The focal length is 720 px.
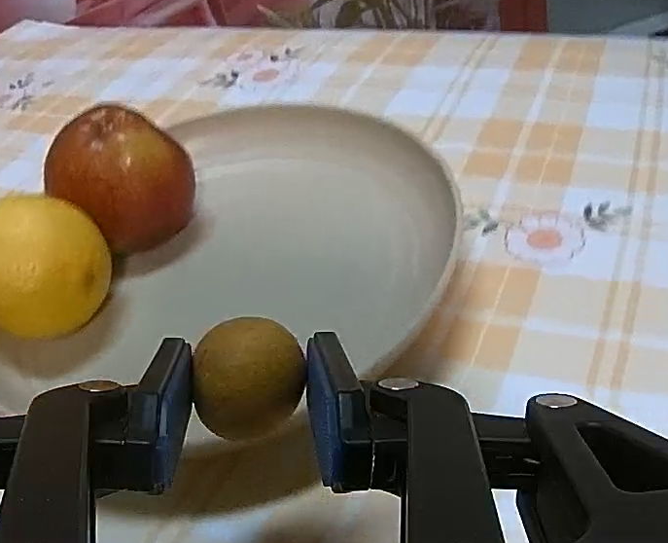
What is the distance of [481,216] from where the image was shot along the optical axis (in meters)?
0.291

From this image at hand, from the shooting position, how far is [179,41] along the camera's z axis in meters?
0.509

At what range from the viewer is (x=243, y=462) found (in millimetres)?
220

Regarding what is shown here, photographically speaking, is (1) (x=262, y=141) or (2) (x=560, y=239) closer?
(2) (x=560, y=239)

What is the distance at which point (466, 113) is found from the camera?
1.165 ft

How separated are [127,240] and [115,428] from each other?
202 millimetres

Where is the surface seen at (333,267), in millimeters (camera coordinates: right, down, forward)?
(0, -2, 277)

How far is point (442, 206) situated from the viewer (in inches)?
10.37

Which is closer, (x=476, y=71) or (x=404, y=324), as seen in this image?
(x=404, y=324)

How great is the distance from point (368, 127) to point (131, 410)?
233mm

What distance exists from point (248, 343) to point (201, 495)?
102 mm

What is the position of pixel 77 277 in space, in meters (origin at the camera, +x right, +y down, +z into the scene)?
(-0.091, 0.003, 0.249)

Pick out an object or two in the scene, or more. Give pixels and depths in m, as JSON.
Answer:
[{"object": "small brown fruit", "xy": [251, 378], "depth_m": 0.129}]

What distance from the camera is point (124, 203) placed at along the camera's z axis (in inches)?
10.87

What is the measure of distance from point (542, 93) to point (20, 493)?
0.341 meters

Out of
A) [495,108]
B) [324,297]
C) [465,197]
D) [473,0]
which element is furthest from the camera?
[473,0]

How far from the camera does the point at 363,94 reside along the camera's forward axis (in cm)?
39.2

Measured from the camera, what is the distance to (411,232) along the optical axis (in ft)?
0.912
